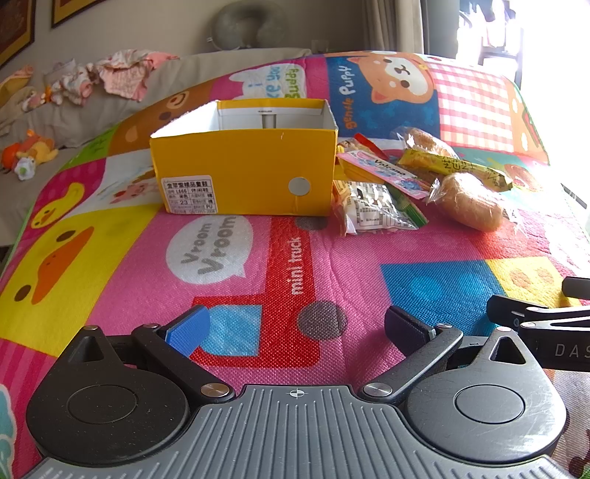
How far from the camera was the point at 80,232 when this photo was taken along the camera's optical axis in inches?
8.89

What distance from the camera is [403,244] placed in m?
0.214

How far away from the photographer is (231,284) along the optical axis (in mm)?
178

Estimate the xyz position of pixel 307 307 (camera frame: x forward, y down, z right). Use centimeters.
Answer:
(16.3, 3.9, 0.7)

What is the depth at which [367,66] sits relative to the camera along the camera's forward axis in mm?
404

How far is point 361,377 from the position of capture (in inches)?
4.92

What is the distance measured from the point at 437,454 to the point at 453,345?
0.161 feet

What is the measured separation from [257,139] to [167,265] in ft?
0.381

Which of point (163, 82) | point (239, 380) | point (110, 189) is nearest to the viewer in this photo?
point (239, 380)

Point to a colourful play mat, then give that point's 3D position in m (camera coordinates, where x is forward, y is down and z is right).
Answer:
(350, 265), at (0.194, 0.016, 0.039)

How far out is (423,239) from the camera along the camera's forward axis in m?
0.218

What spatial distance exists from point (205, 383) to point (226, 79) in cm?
49.1

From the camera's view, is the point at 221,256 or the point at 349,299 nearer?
the point at 349,299

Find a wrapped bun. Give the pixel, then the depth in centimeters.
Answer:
(470,200), 20.7 centimeters

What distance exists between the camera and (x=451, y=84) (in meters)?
0.395

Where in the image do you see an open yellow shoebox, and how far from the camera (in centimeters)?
[243, 172], 21.7 centimeters

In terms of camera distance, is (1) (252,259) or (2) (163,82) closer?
(1) (252,259)

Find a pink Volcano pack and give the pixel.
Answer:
[383,172]

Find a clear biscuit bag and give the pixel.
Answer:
(375,210)

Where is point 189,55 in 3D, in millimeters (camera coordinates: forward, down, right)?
(946, -836, -474)

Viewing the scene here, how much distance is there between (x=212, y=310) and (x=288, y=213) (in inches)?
4.51

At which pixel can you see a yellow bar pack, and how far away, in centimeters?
(453, 165), 25.7 centimeters

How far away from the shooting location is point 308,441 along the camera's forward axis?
0.144 ft
